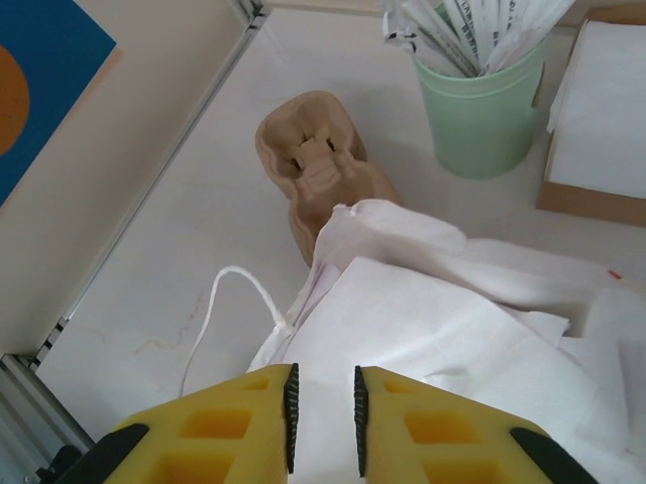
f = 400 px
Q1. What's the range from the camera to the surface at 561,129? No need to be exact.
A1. Approximately 15 in

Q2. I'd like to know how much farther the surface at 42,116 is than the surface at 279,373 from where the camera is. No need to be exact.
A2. Approximately 18 in

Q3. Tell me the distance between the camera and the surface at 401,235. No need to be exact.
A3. Approximately 7 in

